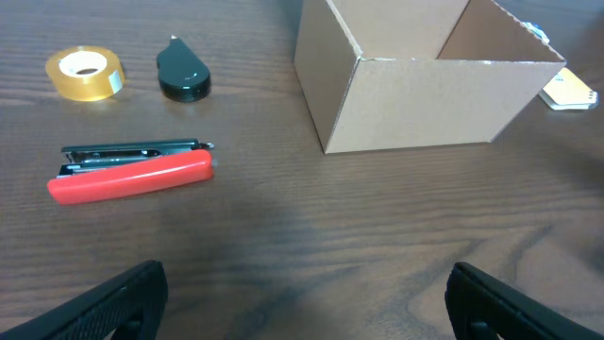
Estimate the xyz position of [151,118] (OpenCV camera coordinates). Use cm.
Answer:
(-13.4, -4.5, 26.6)

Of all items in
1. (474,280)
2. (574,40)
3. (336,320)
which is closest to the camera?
(474,280)

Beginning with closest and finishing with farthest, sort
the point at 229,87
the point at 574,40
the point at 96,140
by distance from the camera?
the point at 96,140 → the point at 229,87 → the point at 574,40

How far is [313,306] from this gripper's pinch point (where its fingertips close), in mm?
117

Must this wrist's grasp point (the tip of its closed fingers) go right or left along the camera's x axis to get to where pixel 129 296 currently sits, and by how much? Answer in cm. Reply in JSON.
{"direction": "left", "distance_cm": 4.3}

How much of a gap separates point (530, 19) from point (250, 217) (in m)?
0.656

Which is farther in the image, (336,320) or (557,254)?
(557,254)

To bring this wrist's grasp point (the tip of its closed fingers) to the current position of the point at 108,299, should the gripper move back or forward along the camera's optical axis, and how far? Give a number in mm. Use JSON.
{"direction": "back", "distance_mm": 26}

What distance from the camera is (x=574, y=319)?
0.224 m

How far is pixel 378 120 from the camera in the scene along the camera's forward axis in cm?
25.0

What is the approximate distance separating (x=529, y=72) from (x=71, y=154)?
1.164 ft

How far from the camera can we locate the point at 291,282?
205 mm

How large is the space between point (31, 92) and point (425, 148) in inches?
14.21

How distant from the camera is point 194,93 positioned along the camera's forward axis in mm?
280

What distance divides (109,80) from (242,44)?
14.9 centimetres

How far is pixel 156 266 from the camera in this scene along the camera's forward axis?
0.091 meters

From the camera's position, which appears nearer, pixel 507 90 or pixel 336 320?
pixel 336 320

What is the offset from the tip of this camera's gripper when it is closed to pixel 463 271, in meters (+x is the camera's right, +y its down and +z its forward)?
(0.046, -0.005, -0.008)

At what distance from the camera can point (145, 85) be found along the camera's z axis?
289mm

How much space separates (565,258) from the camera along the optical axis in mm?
256

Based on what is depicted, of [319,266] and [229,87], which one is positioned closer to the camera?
[319,266]

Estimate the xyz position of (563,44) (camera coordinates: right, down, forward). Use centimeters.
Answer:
(44.8, -21.7, 52.4)

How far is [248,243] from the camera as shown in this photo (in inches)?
8.49

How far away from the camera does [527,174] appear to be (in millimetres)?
310

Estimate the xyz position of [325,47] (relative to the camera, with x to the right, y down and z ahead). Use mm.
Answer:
(17, -100, 248)

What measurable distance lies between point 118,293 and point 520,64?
28.6 centimetres

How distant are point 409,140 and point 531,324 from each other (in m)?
0.238
